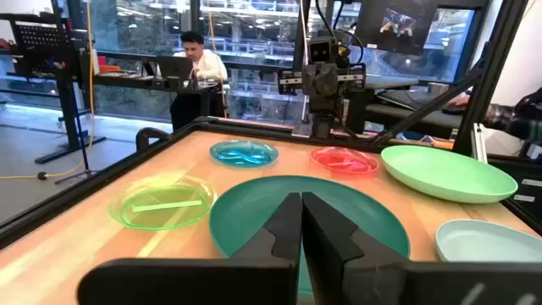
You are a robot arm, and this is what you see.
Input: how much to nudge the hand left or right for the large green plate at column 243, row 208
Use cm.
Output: left 5.6
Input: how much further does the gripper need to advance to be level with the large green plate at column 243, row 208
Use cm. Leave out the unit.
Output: 26.2
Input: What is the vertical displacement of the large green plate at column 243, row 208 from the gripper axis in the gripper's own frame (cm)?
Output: down 16.1
